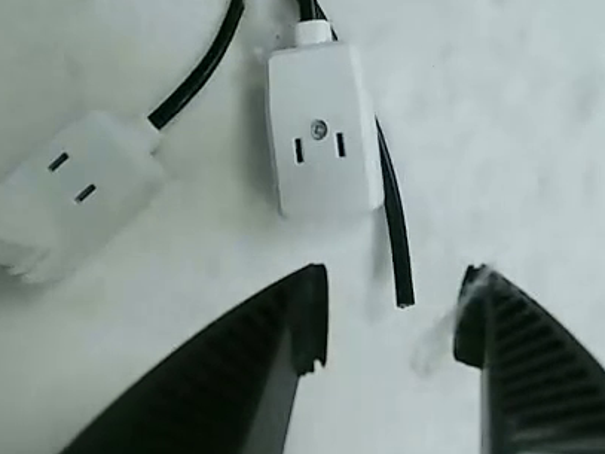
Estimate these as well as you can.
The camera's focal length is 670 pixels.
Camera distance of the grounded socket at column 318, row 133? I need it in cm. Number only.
18.8
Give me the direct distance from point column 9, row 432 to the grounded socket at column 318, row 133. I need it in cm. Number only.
13.3
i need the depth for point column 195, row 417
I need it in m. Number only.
0.093
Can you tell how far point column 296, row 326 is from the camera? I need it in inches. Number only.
4.8
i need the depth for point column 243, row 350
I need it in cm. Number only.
10.8
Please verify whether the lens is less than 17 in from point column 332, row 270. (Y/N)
Y
